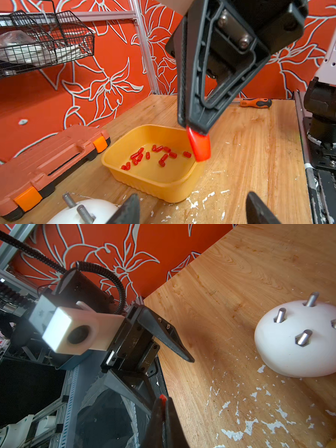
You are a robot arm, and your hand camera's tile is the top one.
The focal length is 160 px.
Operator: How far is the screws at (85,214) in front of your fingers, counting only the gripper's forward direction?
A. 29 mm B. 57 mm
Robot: B. 57 mm
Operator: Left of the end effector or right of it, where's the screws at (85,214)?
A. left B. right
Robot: A. left
